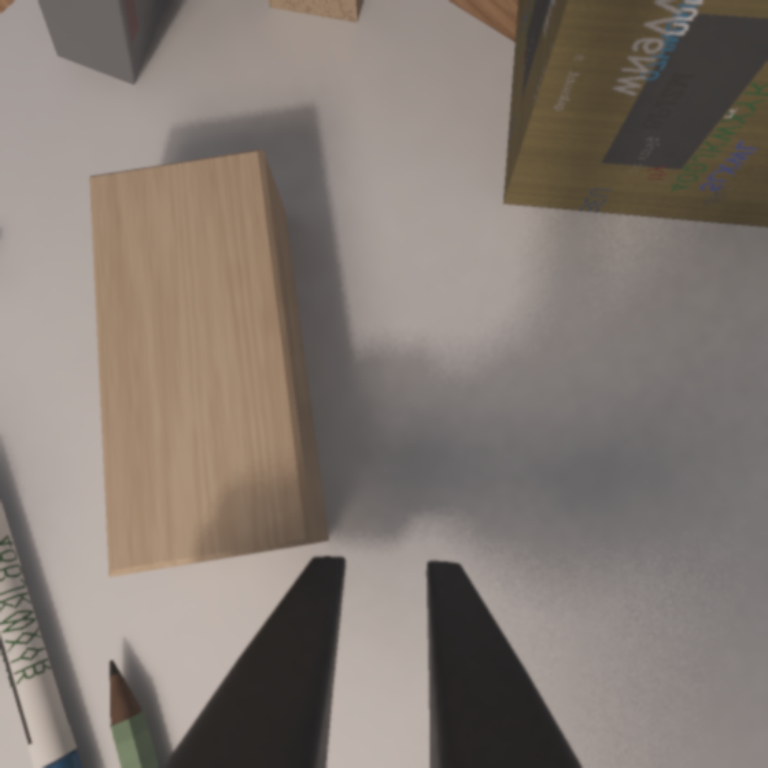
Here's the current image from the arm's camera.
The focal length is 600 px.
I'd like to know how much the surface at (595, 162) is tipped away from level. 90°.
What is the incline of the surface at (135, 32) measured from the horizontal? 72°.
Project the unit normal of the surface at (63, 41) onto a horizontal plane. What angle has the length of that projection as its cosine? 0°.
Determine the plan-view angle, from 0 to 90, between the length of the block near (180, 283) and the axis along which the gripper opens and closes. 79°.
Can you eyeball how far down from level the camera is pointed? 77°.
